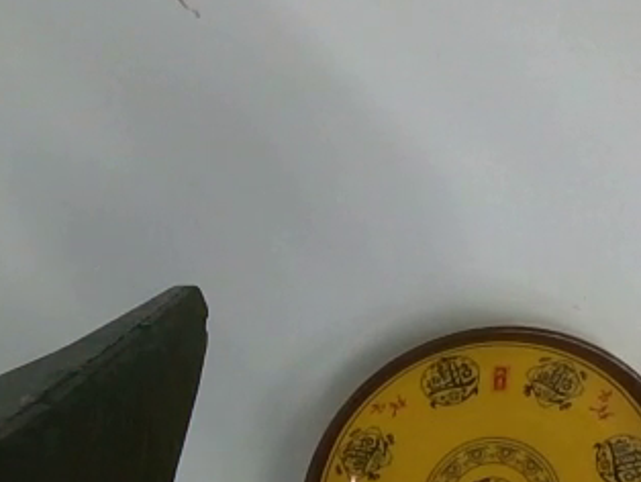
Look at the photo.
the spot at pixel (425, 88) depth value ... 0.30 m.
depth to the spot at pixel (225, 235) ... 0.31 m.
distance the spot at pixel (215, 219) to the spot at pixel (425, 88) ... 0.09 m.
d(the spot at pixel (15, 52), the spot at pixel (37, 99)) ... 0.02 m.
the spot at pixel (635, 82) to the spot at pixel (31, 17) dist ... 0.23 m.
the spot at pixel (635, 82) depth ... 0.29 m.
the spot at pixel (215, 219) camera range ... 0.31 m.
